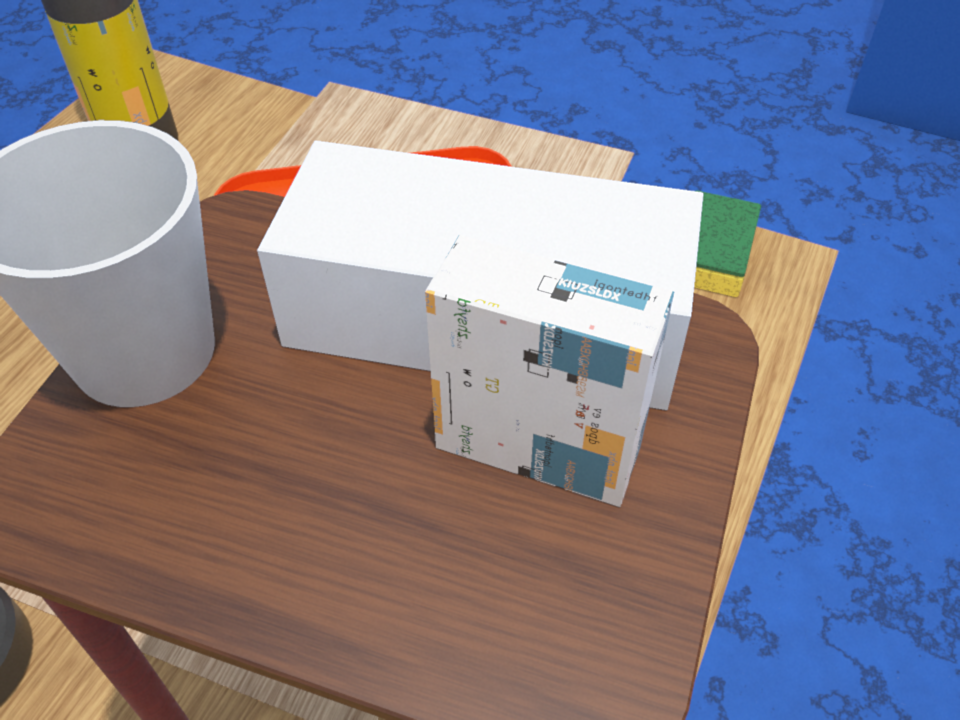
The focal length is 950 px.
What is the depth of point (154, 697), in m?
0.449
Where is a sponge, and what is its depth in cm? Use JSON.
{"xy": [724, 243], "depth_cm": 79.0}
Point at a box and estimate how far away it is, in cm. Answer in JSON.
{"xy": [409, 215], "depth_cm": 34.6}
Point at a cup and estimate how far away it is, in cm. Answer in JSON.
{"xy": [95, 214], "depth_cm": 35.8}
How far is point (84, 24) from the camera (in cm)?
79.0
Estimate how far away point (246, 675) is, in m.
0.588
